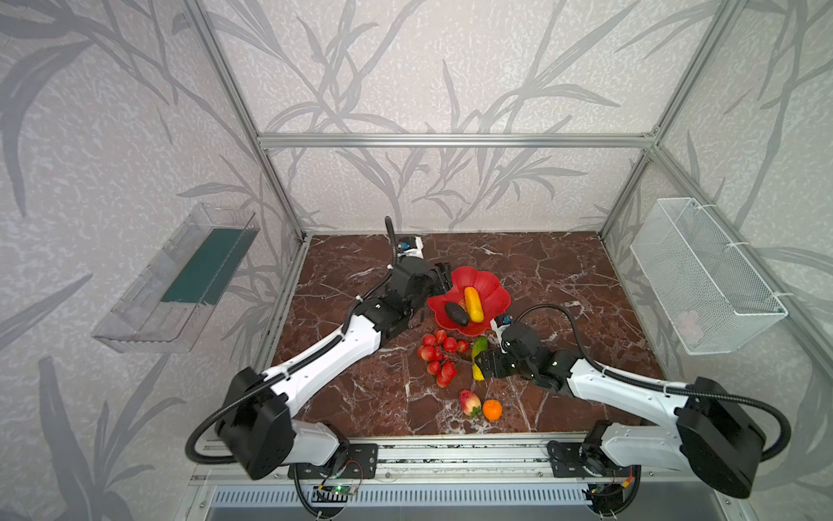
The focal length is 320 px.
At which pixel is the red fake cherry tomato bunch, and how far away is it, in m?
(437, 350), 0.877 m
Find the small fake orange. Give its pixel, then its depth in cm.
(492, 409), 79.2 cm
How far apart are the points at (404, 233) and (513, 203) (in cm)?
43.4
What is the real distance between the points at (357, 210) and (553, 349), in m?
0.84
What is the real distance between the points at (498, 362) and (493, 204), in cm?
62.6
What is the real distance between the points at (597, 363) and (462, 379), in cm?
41.0
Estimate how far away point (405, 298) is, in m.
0.59
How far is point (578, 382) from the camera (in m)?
0.57
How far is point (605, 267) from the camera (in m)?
1.15
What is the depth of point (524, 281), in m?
1.10
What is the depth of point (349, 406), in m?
0.84
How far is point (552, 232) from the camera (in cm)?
125.5
